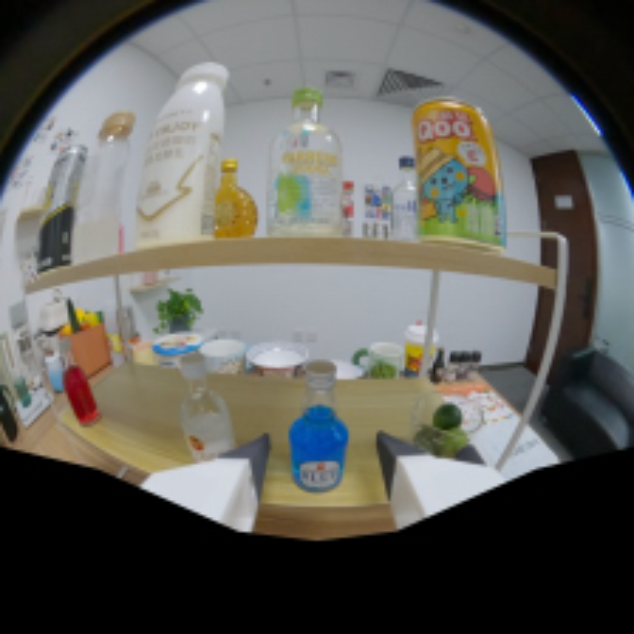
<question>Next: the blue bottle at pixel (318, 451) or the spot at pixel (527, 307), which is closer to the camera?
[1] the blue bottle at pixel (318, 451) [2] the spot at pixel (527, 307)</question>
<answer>[1] the blue bottle at pixel (318, 451)</answer>
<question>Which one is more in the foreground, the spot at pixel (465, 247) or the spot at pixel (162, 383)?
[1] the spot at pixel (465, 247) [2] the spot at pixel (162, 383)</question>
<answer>[1] the spot at pixel (465, 247)</answer>
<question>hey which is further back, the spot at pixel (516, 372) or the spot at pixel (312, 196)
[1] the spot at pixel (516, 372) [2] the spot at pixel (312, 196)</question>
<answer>[1] the spot at pixel (516, 372)</answer>
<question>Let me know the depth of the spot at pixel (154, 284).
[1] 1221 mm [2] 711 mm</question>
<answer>[1] 1221 mm</answer>
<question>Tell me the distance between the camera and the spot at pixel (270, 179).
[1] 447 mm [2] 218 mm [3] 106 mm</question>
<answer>[3] 106 mm</answer>
